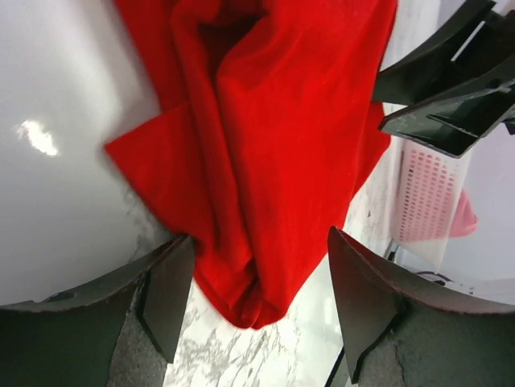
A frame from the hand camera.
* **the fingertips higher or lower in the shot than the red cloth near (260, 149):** lower
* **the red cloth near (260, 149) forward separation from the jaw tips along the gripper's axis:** 0.021m
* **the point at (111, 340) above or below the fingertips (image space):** below
